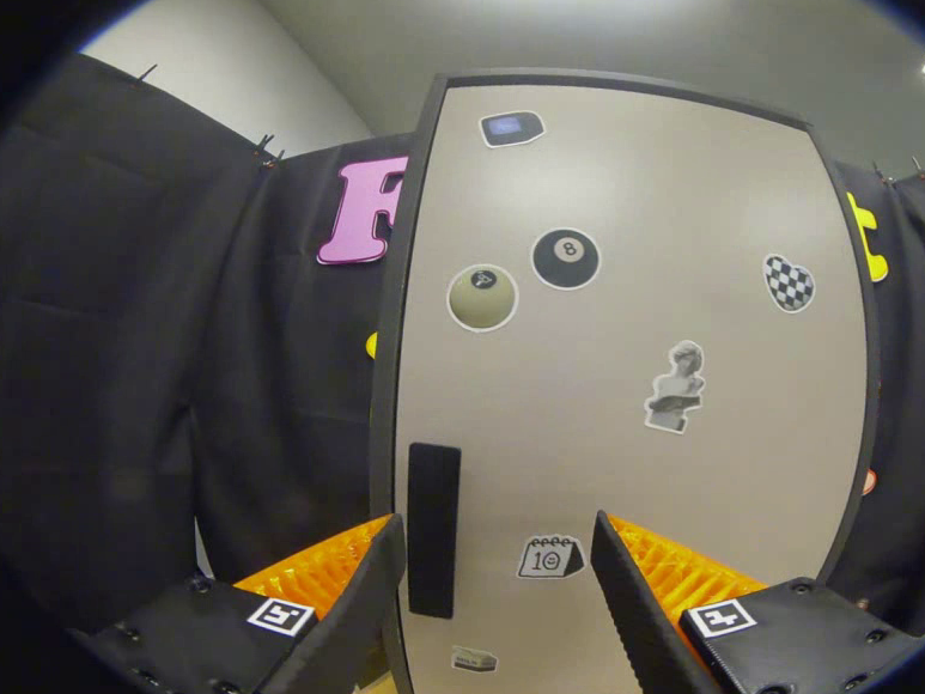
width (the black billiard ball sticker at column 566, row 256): 44 millimeters
